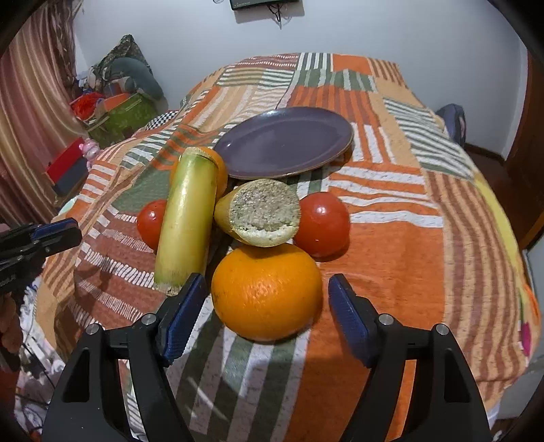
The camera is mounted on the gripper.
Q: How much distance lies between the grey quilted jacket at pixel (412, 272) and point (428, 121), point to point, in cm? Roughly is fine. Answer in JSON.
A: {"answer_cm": null}
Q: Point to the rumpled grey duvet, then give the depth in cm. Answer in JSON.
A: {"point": null, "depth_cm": null}
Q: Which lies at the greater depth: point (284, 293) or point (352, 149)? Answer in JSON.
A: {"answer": "point (352, 149)"}
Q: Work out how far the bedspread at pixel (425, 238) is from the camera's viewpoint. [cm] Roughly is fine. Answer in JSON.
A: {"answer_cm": 14}
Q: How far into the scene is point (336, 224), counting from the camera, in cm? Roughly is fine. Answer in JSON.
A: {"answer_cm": 13}
